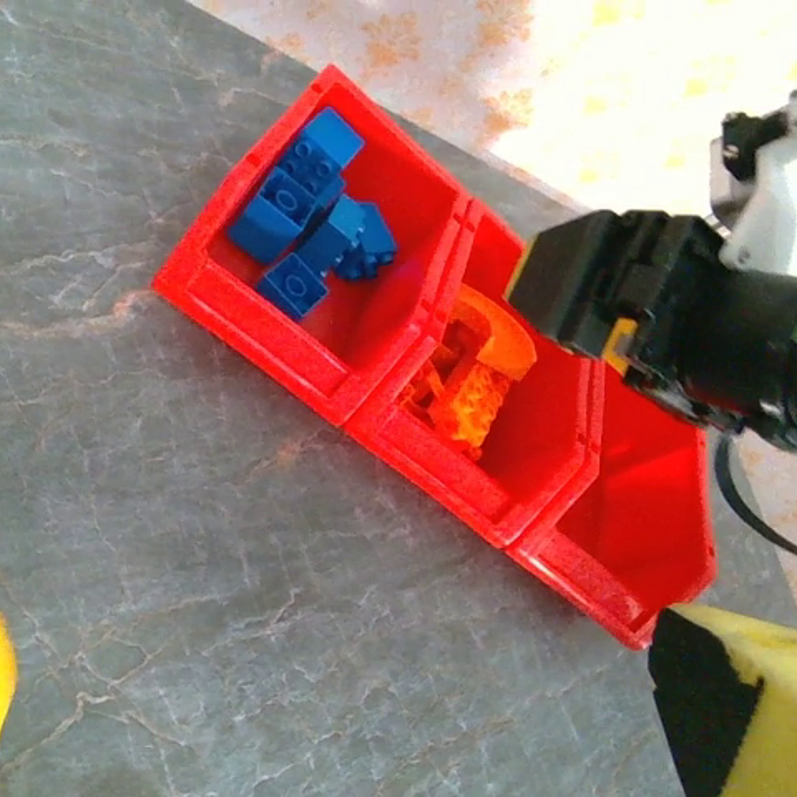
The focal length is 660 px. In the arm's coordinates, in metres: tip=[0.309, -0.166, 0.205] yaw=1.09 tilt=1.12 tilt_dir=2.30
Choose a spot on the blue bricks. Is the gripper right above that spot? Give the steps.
Blue bricks: at (308, 216)
Spot straight below the gripper: (11, 730)
Offset right in the picture: about 0.087 m
Offset up in the picture: about 0.262 m
Picture right, in the arm's axes = (cos(yaw), sin(yaw)) = (cos(1.09), sin(1.09)) = (0.462, 0.887)
Picture up, in the arm's axes = (-sin(yaw), cos(yaw)) = (-0.887, 0.462)
Move = offset right * picture right + offset up * picture up = 0.087 * (0.462, 0.887) + 0.262 * (-0.887, 0.462) = (-0.192, 0.198) m
New position = tip + move = (0.309, -0.166) + (-0.192, 0.198) = (0.117, 0.032) m
Distance to move = sqrt((-0.192)^2 + 0.198^2) = 0.276 m
Lined up (within 0.02 m)? 0.276 >= 0.02, so no
